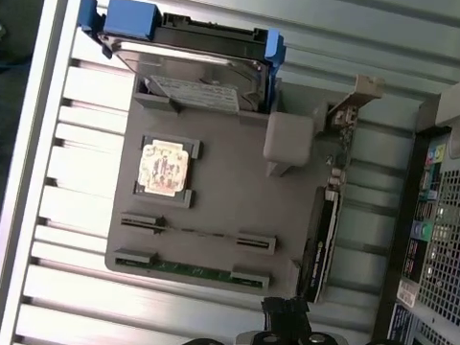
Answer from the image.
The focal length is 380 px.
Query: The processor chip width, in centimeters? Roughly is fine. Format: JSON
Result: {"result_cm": 4}
